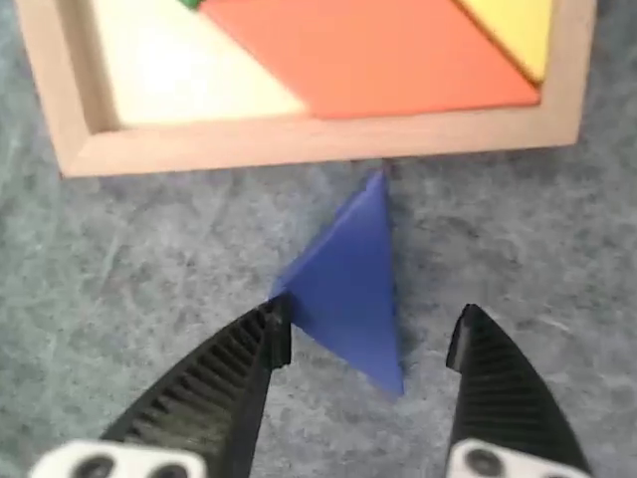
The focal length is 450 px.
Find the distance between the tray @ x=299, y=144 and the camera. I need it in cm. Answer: 10.3cm
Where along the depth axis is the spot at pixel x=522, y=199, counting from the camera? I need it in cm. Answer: 11.5cm
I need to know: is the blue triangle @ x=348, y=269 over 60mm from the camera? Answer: Yes
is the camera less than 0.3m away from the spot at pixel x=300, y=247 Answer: Yes
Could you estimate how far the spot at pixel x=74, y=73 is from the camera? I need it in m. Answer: 0.099m
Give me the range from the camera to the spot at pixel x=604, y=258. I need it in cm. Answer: 12.0cm
